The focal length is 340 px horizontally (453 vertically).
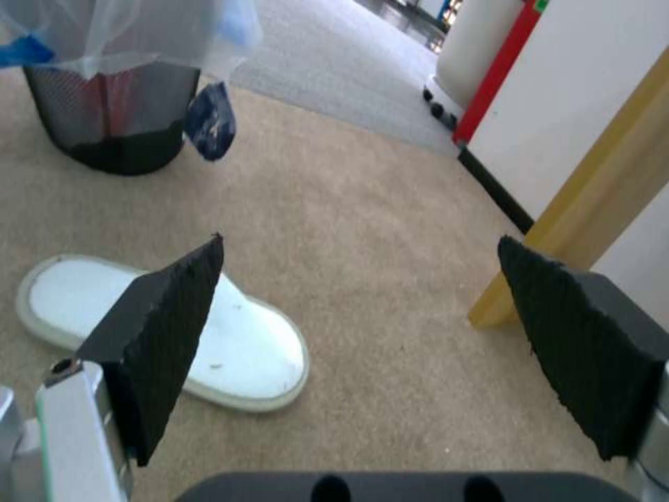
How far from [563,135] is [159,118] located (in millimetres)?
1216

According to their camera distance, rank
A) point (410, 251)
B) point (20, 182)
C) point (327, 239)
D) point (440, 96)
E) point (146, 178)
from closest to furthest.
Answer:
point (20, 182) → point (146, 178) → point (327, 239) → point (410, 251) → point (440, 96)

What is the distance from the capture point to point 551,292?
0.312 feet

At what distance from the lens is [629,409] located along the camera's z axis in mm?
74

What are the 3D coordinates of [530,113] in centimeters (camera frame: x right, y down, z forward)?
(70.5, -36.0, 121.2)

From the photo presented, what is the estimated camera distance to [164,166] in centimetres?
50.7

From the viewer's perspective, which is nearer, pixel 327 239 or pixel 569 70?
pixel 327 239

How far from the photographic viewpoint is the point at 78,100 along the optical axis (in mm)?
398

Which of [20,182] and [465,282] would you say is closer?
[20,182]

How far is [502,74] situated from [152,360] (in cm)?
166.8

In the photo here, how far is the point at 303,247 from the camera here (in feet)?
1.797

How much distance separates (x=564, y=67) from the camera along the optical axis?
1.134m

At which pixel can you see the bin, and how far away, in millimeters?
(111, 119), 422 millimeters

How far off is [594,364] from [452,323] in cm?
57.3

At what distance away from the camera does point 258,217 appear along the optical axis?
1.772 feet

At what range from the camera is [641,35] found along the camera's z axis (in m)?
0.988

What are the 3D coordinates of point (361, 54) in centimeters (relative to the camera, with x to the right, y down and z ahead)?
(14.1, -76.6, 178.8)

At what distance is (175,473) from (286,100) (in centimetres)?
75.6
